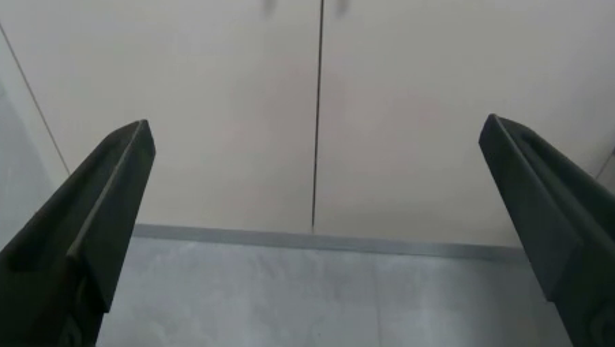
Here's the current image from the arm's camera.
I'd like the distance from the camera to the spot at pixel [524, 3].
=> 43.7 cm
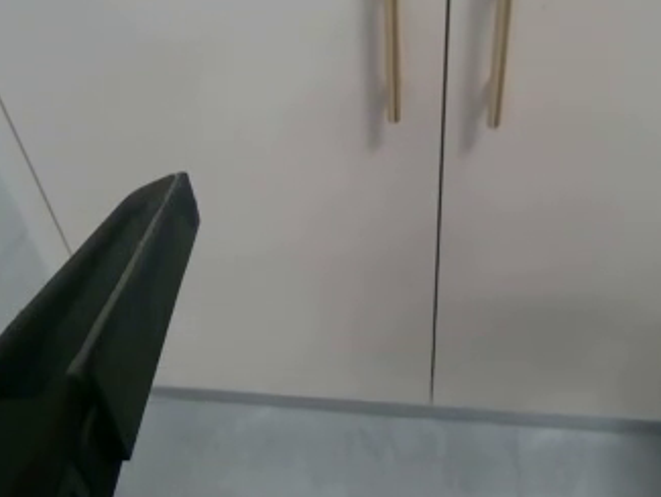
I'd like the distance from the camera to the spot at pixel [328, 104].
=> 50.9 cm
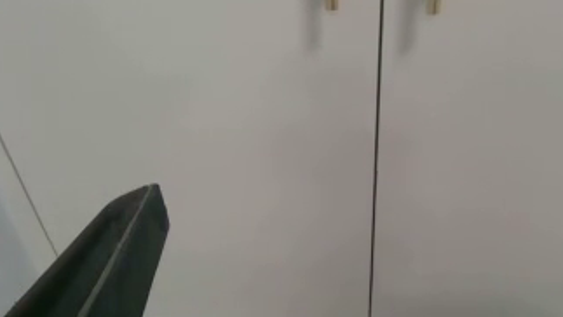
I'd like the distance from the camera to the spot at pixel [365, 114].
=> 49.9 cm
